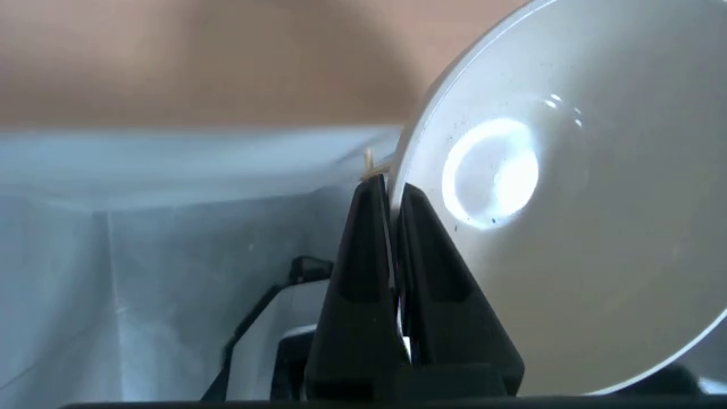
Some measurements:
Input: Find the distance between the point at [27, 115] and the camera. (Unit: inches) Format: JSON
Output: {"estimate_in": 5.6}
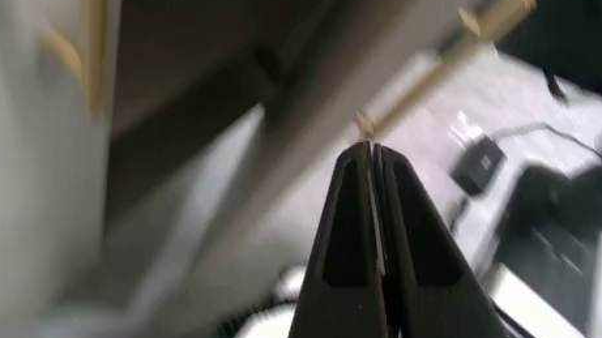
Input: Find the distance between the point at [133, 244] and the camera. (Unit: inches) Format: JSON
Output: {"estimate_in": 27.9}
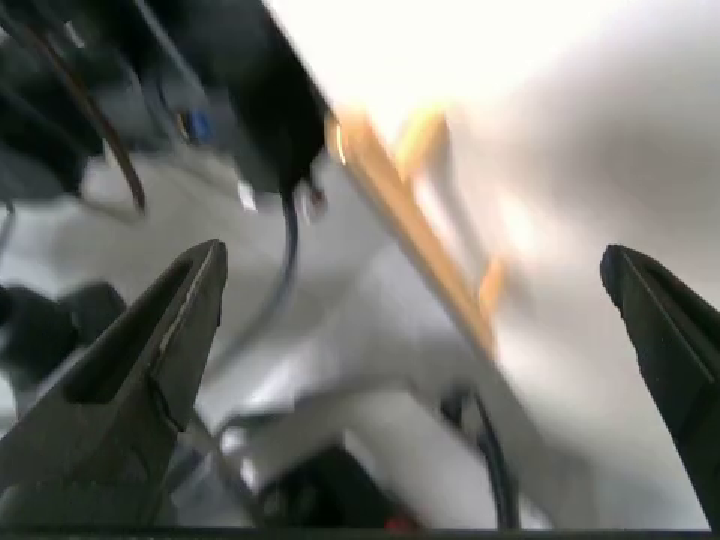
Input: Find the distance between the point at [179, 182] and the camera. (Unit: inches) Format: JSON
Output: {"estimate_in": 25.3}
